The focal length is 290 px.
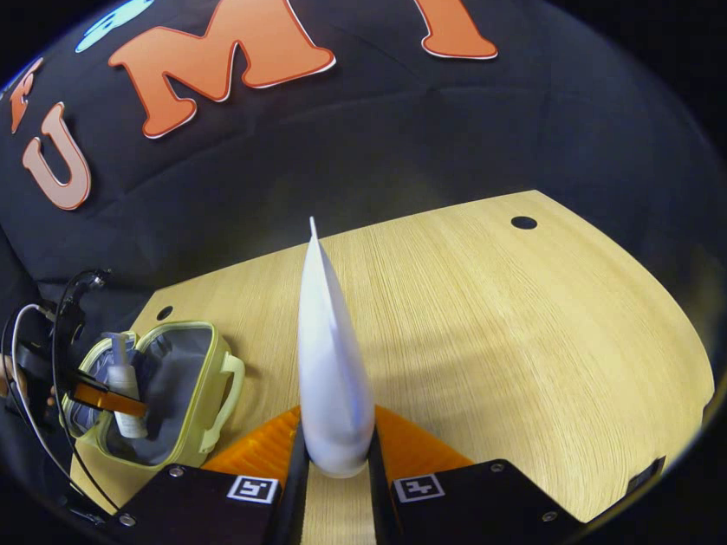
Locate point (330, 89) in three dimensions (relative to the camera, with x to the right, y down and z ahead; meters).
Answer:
(-0.041, -0.334, 0.353)

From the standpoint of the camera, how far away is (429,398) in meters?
0.278

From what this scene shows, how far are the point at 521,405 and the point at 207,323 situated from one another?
17.37 inches

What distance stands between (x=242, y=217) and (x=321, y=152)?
216 mm

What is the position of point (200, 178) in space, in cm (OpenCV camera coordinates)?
(-29.2, -20.4, 42.1)

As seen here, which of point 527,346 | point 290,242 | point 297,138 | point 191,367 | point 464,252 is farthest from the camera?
point 290,242

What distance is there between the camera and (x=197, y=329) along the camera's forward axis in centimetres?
38.5

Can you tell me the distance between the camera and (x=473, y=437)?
0.224 metres

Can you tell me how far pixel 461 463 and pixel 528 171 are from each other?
658 mm

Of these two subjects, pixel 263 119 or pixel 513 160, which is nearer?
pixel 263 119

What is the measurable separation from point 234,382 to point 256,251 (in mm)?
366

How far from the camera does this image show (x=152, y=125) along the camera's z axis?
12.18 inches

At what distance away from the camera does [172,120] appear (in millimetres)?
319

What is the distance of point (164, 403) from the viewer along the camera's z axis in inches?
12.06

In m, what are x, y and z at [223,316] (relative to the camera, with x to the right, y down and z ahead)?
(-0.268, 0.096, 0.483)

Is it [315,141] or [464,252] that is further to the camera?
[464,252]

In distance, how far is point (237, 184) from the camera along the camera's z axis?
45.2 centimetres

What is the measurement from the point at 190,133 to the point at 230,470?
0.516m

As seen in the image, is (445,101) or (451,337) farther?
(445,101)

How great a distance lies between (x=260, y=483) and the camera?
54 millimetres

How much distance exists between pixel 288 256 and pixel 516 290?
1.494 feet

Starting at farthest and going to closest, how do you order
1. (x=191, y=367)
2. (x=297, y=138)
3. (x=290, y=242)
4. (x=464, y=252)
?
(x=290, y=242) → (x=464, y=252) → (x=297, y=138) → (x=191, y=367)

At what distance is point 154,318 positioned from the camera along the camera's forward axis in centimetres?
53.9
